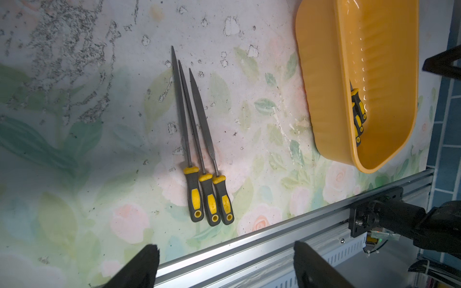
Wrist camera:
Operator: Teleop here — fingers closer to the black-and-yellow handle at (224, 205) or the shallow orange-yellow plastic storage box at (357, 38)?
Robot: the black-and-yellow handle
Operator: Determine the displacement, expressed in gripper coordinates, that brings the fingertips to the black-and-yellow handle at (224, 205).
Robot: 0.2 cm to the left, 5.4 cm down, 8.3 cm forward
